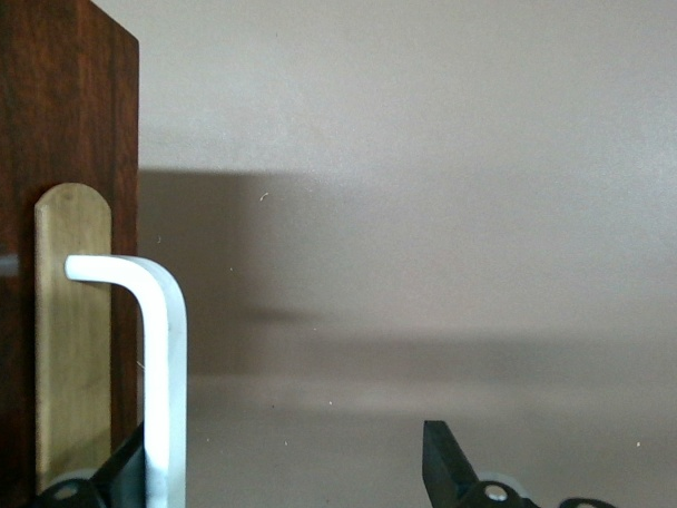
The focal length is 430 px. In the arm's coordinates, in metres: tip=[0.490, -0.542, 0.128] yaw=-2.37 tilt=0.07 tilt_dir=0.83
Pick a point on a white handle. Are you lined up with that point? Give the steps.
White handle: pixel (157, 368)
Going straight down, the gripper lands at: (323, 343)
Offset right in the image ≈ -0.034 m
Offset up in the image ≈ 0.038 m, after correcting for the viewing angle (in raw pixels, the point is below the landing spot)
Image right, in the arm's axes = (cos(yaw), sin(yaw)) = (cos(-2.37), sin(-2.37)) = (-0.717, -0.697)
Image up, in the arm's axes = (-sin(yaw), cos(yaw)) = (0.697, -0.717)
Move = offset right × image right + offset up × image up = -0.034 × (-0.717, -0.697) + 0.038 × (0.697, -0.717) = (0.051, -0.004) m
Target = tip + move = (0.490, -0.542) + (0.051, -0.004) = (0.541, -0.546) m
Length of the move = √(0.051² + (-0.004)²) = 0.051 m
Lined up (within 0.02 m)? 0.051 ≥ 0.02, so no
